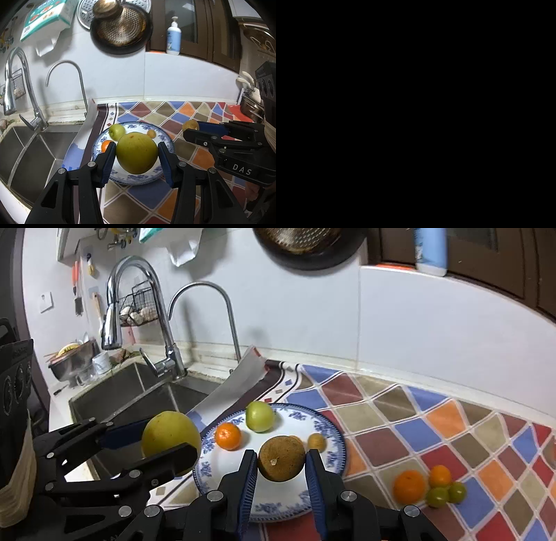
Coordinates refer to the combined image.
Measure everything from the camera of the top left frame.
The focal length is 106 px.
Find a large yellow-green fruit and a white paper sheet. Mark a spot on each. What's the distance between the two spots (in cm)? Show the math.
Large yellow-green fruit: at (137, 152), depth ≈ 9.9 cm
White paper sheet: at (84, 130), depth ≈ 31.0 cm
Offset across the image ≈ 16.9 cm
Depth offset = 31.0 - 9.9 = 21.1 cm
Total distance = √(offset across the image² + depth offset²) = √(16.9² + 21.1²) = 27.0 cm
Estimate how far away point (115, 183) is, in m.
0.194
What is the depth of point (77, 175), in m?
0.066
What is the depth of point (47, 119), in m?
0.401
